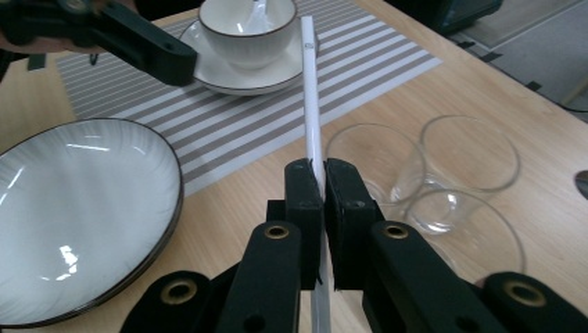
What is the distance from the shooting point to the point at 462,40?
162.7 centimetres

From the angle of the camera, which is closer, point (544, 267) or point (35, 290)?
point (35, 290)

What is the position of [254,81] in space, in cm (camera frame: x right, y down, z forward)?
(-4.9, -10.8, 38.3)

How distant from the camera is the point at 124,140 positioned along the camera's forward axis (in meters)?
0.292

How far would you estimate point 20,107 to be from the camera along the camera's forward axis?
35.6 centimetres

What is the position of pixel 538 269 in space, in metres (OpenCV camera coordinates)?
(0.212, 0.089, 0.258)

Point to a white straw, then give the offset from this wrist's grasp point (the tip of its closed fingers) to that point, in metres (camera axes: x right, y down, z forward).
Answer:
(311, 90), offset (-0.001, -0.039, 0.018)

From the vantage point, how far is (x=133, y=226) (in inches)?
10.19

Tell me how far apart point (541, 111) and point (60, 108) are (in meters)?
0.587

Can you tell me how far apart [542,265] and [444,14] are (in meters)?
1.495

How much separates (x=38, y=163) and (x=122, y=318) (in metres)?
0.167

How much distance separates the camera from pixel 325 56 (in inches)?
16.75

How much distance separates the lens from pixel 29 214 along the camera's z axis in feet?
0.855

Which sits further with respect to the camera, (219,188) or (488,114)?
(488,114)

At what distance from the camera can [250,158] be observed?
31.8cm

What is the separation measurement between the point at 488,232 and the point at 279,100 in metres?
0.258

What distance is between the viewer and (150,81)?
38.5cm
